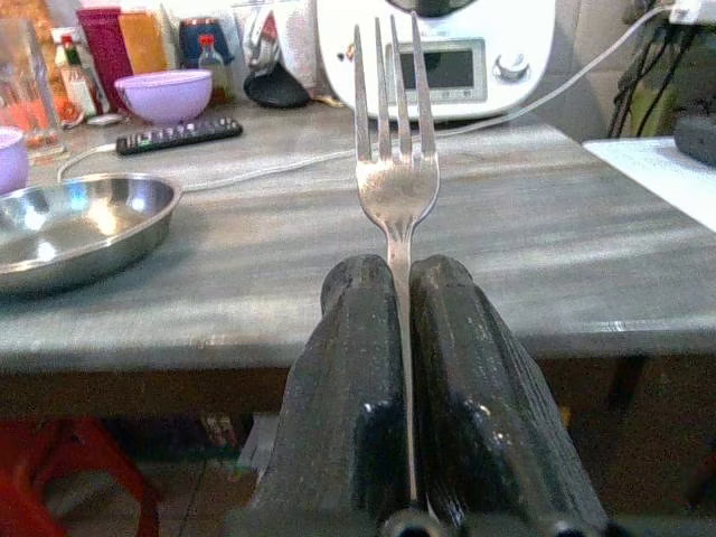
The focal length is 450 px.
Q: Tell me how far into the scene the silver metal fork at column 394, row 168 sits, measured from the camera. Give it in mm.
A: 124 mm
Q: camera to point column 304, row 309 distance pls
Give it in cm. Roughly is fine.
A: 25 cm
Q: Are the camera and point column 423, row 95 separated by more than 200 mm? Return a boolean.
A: false
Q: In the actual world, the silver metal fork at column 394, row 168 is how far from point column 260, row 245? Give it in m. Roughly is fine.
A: 0.21 m
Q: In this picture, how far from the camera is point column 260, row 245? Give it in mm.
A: 314 mm
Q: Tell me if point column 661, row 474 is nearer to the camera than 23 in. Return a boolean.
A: true
